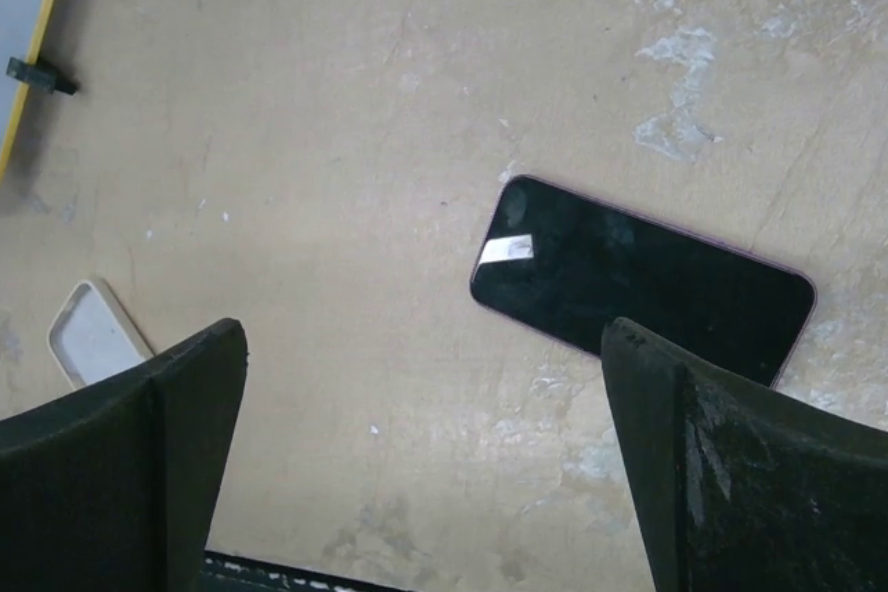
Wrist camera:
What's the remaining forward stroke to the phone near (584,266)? The phone is 10.0 cm ahead.
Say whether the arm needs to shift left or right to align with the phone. For the phone, it's right.
